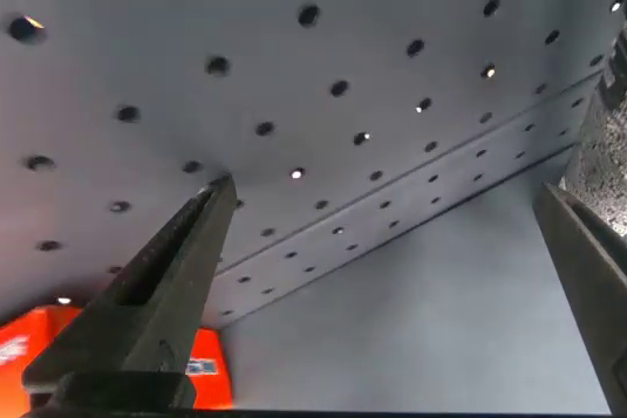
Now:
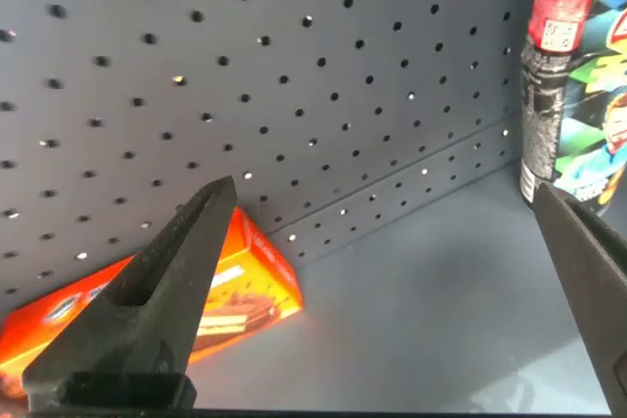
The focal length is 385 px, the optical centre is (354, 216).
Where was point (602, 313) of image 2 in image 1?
on the gripper
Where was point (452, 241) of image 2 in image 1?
[479, 301]
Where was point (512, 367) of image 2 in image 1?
out of view
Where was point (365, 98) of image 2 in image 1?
[300, 61]
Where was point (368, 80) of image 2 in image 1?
[305, 11]
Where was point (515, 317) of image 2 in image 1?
out of view
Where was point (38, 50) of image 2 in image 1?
out of view
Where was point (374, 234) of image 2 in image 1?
[345, 278]
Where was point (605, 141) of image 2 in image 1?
out of view
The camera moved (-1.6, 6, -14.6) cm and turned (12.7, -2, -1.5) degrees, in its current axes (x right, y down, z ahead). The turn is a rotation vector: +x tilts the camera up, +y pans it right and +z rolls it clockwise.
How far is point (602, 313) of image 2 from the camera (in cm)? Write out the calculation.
Match in image 1: it moves with the camera, so can't triangulate
Depth ≈ 8.7 cm
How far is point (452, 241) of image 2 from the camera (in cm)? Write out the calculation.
Match in image 1: (479, 301)
Lens distortion: small
With the camera's turn undone = (479, 301) rotated by (-12.7, 2, 1.5) degrees = (501, 402)
Parallax in y = 402 - 241 = 161 px
Pixels from centre = 402 - 216 = 186 px
Depth = (focal length × move down - pixels from centre × move ahead) / parallax = (385 × 6 - 186 × (-14.6)) / 161 = (2310 - (-2715.6)) / 161 = 5025.6 / 161 = 31.2 cm
